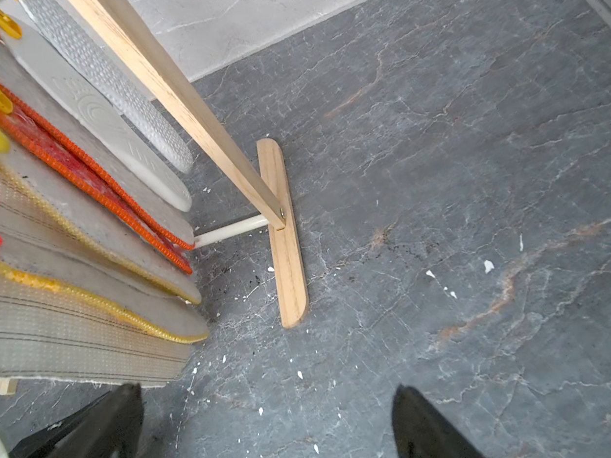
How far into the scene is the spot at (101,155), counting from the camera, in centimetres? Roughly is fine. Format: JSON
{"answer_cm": 27}
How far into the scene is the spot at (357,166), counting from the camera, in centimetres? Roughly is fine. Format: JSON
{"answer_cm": 39}
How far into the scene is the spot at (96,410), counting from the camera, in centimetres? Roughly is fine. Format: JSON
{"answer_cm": 8}
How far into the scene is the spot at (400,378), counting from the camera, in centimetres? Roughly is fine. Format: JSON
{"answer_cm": 30}
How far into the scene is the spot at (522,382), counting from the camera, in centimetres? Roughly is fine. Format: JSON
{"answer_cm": 28}
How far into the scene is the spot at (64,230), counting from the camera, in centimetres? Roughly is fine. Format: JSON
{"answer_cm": 21}
